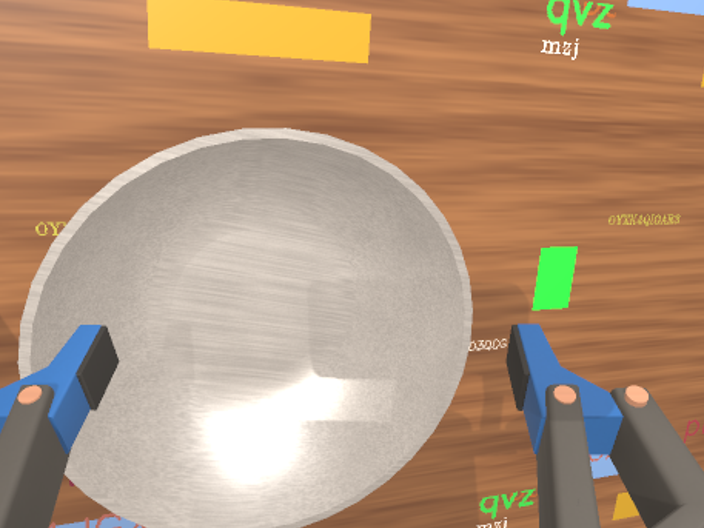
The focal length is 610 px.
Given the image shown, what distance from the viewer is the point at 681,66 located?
254mm

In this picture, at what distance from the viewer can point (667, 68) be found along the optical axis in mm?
252

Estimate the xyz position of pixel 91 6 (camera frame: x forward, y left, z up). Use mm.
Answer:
(189, 81, 81)

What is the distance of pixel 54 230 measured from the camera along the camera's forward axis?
8.18 inches

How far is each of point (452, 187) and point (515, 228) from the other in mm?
36

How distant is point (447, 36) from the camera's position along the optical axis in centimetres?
22.2

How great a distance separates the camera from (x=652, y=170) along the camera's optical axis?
0.267 metres

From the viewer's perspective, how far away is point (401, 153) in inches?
9.14

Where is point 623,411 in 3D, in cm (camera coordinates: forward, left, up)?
(12.6, -5.6, -3.1)

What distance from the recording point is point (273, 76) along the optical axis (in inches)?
8.27

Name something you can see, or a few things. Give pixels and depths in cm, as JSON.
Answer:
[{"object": "bowl", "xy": [254, 330], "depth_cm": 23.5}]

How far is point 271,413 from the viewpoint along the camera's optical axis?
0.243m
